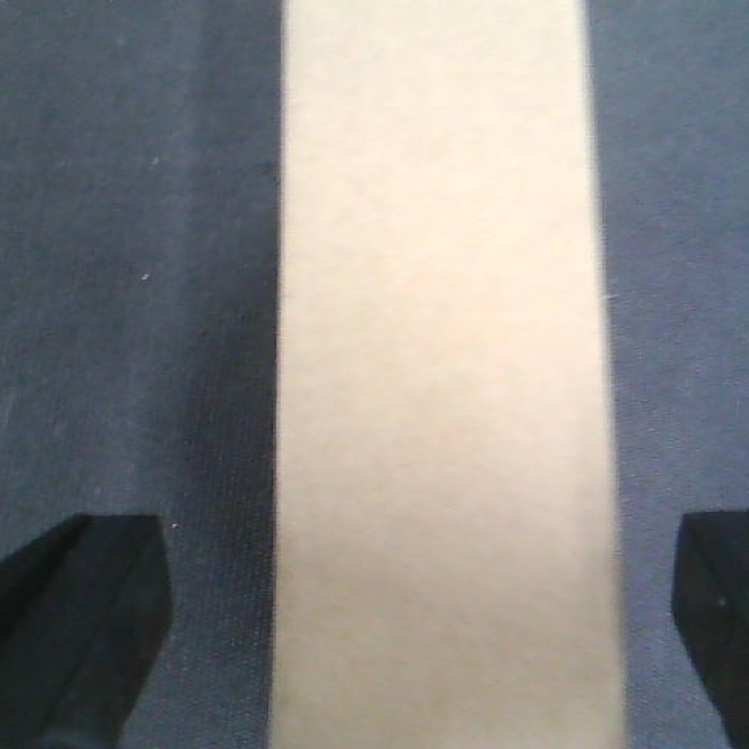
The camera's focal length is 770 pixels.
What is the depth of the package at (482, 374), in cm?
12.4
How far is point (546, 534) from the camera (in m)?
0.119
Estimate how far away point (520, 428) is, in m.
0.122
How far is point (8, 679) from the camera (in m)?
0.074
